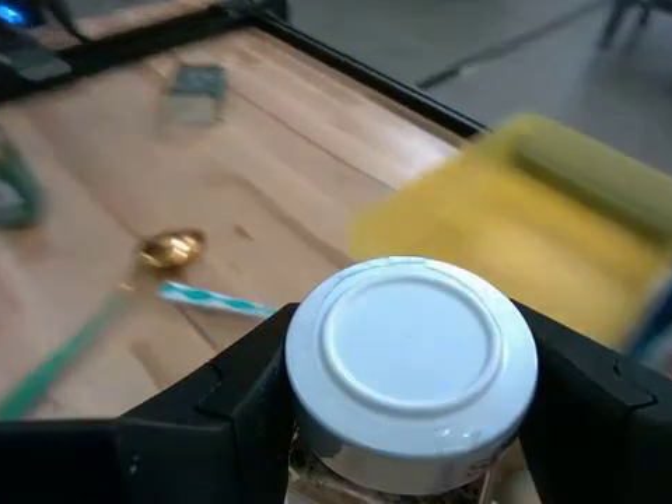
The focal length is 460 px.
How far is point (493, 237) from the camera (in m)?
0.42
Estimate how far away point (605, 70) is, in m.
2.58
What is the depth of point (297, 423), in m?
0.08
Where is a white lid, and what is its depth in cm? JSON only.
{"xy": [412, 359], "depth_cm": 7.5}
